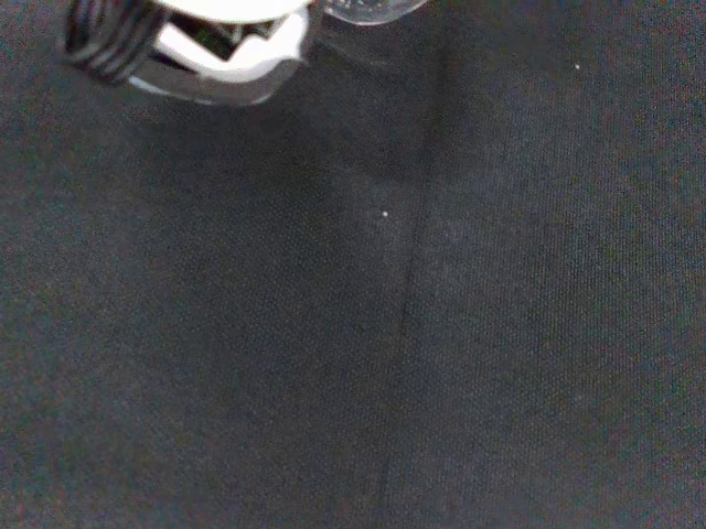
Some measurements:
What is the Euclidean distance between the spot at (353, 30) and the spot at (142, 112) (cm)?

About 5.0 cm.

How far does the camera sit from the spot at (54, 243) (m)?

About 0.122 m.

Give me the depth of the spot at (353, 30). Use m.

About 0.150 m.

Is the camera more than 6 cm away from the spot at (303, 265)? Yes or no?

Yes.

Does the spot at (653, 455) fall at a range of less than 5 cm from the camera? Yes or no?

No.

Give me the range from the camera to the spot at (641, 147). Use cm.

About 15.4 cm.

